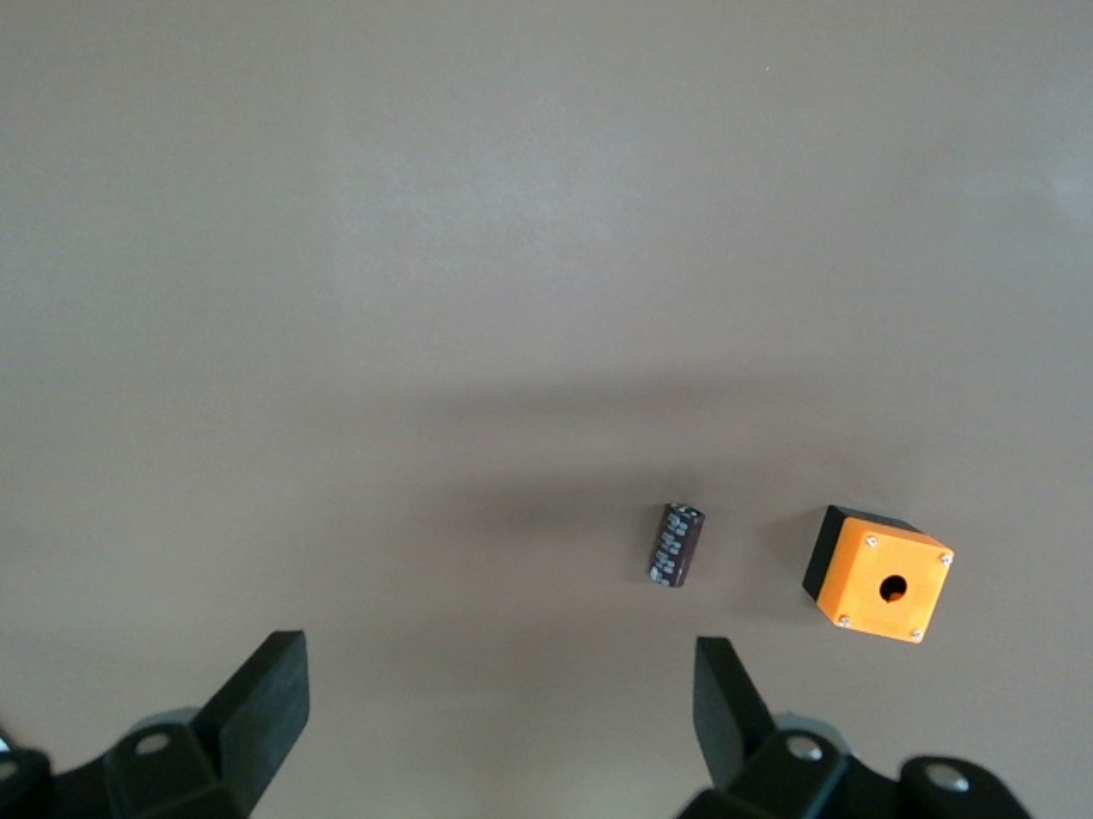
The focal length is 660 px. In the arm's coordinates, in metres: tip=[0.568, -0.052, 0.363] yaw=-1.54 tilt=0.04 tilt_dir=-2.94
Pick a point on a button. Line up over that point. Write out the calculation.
Button: pixel (678, 543)
Spot straight below the gripper: (529, 415)
Error right in the image: about 0.117 m
Error up in the image: about -0.102 m
Image right, in the arm's axes = (cos(yaw), sin(yaw)) = (cos(-1.54), sin(-1.54)) = (0.031, -1.000)
Image up, in the arm's axes = (-sin(yaw), cos(yaw)) = (1.000, 0.031)
Move = error right * image right + error up * image up = 0.117 * (0.031, -1.000) + (-0.102) * (1.000, 0.031) = (-0.098, -0.120) m
Goal = tip + move = (0.568, -0.052) + (-0.098, -0.120) = (0.470, -0.172) m
Length of the move = sqrt((-0.098)^2 + (-0.120)^2) = 0.155 m
Lined up already (within 0.02 m)? 0.155 >= 0.02, so no
